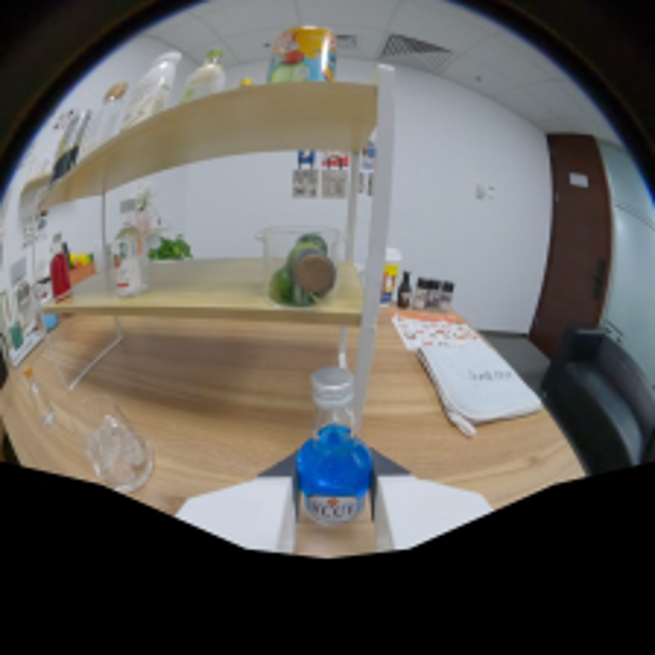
Relative to the camera, the spot at [293, 217] sits at a depth of 1.83 meters.
Checking the spot at [492, 264] against the wooden worktop at pixel [220, 402], the farther from the camera turns out to be the spot at [492, 264].
The brown-lidded jar at pixel [308, 276] has a depth from the camera of 0.17 meters.
The spot at [443, 457] lies at roughly 0.24 meters from the camera.
Comparing how far the spot at [483, 317] and the spot at [185, 185] are from the camera, the farther is the spot at [483, 317].
Out of the spot at [194, 352] and the spot at [223, 252], the one further from the camera is the spot at [223, 252].
The vector from the brown-lidded jar at pixel [308, 276] to the wooden worktop at pixel [220, 402] has a length of 0.23 meters.
